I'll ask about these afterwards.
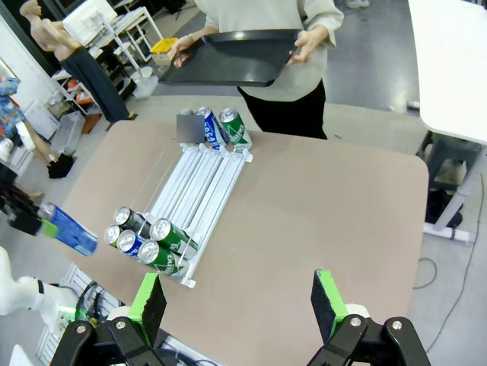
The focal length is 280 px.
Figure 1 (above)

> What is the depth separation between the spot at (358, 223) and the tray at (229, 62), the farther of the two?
roughly 0.117 m
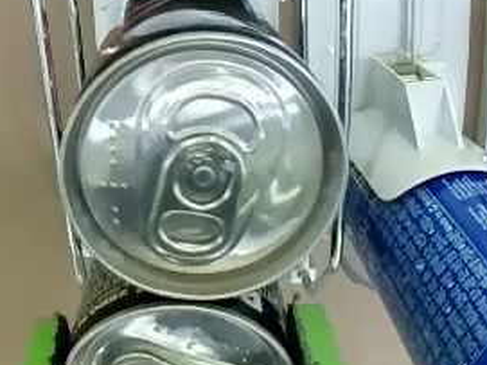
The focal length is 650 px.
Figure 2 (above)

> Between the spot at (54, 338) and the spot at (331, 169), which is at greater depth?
the spot at (54, 338)
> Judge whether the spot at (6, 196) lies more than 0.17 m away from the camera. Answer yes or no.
yes
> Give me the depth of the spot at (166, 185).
roughly 0.110 m
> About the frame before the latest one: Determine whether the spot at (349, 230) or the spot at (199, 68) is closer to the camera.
the spot at (349, 230)
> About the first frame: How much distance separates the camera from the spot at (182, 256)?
roughly 0.598 m
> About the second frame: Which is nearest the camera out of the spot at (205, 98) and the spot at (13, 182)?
the spot at (205, 98)
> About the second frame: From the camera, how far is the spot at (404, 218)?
roughly 0.178 m
